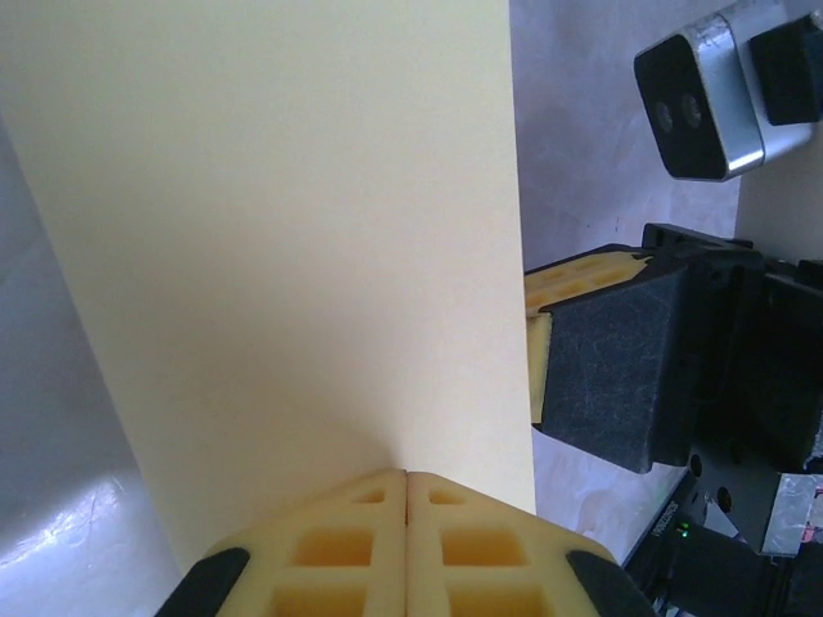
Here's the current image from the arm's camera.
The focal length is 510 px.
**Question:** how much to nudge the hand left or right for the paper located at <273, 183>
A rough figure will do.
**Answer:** 2 centimeters to the left

